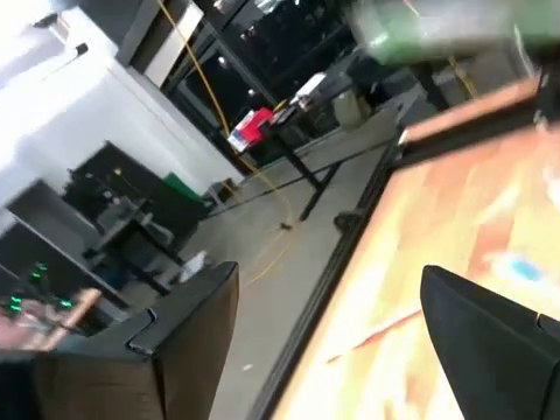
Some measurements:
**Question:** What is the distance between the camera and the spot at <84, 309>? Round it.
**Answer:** 2.8 metres

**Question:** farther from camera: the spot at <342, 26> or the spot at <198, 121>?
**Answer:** the spot at <198, 121>

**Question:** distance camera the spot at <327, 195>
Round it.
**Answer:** 3.4 metres

